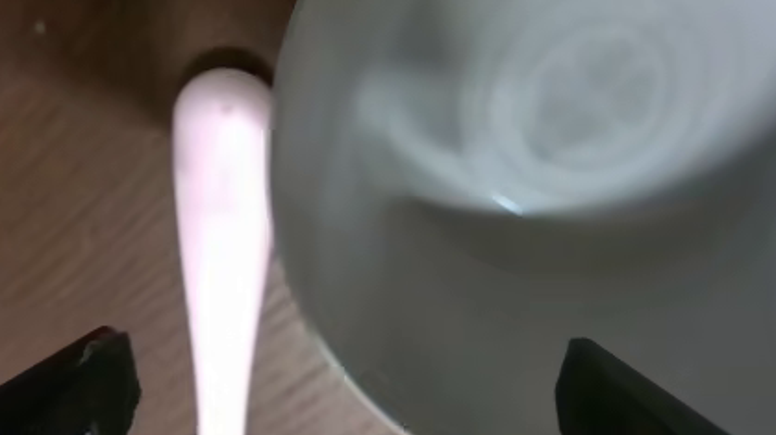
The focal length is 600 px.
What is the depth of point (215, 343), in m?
0.144
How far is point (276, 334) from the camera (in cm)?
14.8
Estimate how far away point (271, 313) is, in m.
0.146
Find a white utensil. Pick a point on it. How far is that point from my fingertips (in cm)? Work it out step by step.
Where the fingertips would meet: pixel (337, 385), depth ≈ 9.5 cm
White utensil: pixel (223, 104), depth ≈ 12.4 cm
Forward = object depth − fingertip depth = 12.4 − 9.5 = 2.9 cm
Right of the fingertips ≈ -2.4 cm
Down from the fingertips ≈ -4.7 cm
Straight-line distance = √(forward² + right² + down²) = √(2.9² + (-2.4)² + (-4.7)²) = 6.0 cm
